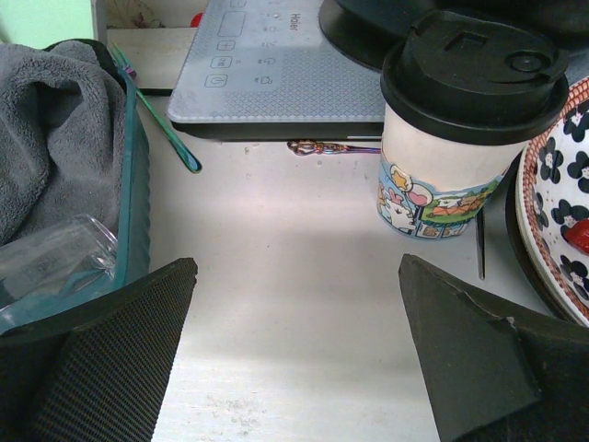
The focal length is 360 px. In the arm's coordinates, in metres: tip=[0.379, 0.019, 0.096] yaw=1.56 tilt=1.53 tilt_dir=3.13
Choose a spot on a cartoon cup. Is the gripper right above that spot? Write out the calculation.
Cartoon cup: pixel (475, 85)
Spot straight below the gripper: (296, 340)
Offset right in the picture ≈ 0.086 m
Offset up in the picture ≈ 0.066 m
Picture right, in the arm's axes = (cos(yaw), sin(yaw)) = (cos(1.56), sin(1.56)) = (0.011, 1.000)
Picture up, in the arm's axes = (-sin(yaw), cos(yaw)) = (-1.000, 0.011)
Move = offset right × picture right + offset up × picture up = 0.086 × (0.011, 1.000) + 0.066 × (-1.000, 0.011) = (-0.065, 0.087) m
Goal = tip + move = (0.379, 0.019) + (-0.065, 0.087) = (0.314, 0.106) m
Length of the move = √((-0.065)² + 0.087²) = 0.109 m
Lined up (within 0.02 m)? 0.109 ≥ 0.02, so no
